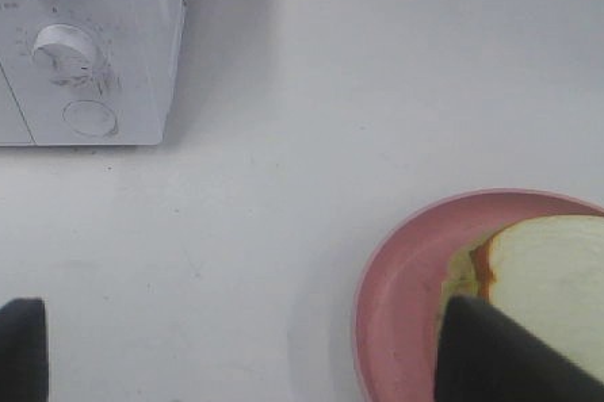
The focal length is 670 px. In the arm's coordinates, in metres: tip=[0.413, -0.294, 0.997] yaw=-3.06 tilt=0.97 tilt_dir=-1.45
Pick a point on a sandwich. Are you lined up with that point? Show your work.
Sandwich: at (584, 279)
Spot straight below the gripper: below the picture
Error right in the picture ≈ 0.176 m
Error up in the picture ≈ 0.114 m
Picture right, in the arm's axes = (cos(yaw), sin(yaw)) = (cos(-3.06), sin(-3.06)) = (-0.997, -0.082)
Picture up, in the arm's axes = (-sin(yaw), cos(yaw)) = (0.082, -0.997)
Move = error right · picture right + error up · picture up = 0.176 · (-0.997, -0.082) + 0.114 · (0.082, -0.997) = (-0.166, -0.128) m
New position = tip + move = (0.413, -0.294) + (-0.166, -0.128) = (0.247, -0.422) m
Length of the move = √((-0.166)² + (-0.128)²) = 0.210 m
Lined up (within 0.02 m)? 0.210 ≥ 0.02, so no
